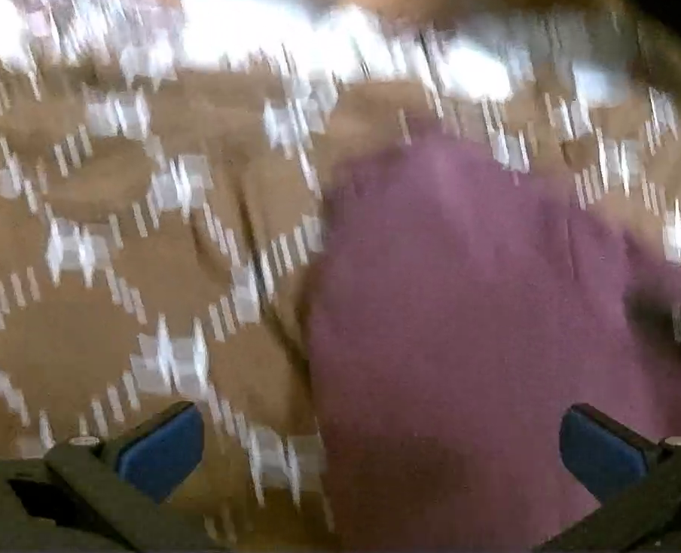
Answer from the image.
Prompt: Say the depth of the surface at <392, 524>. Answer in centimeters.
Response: Approximately 21.7 centimeters.

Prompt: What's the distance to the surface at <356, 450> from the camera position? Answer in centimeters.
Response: Approximately 23.5 centimeters.

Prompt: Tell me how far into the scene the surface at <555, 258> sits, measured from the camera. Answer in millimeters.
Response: Approximately 326 millimeters.

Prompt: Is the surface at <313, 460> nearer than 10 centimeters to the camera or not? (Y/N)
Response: N.

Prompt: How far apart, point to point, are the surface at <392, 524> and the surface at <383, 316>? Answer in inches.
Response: Approximately 4.0 inches.

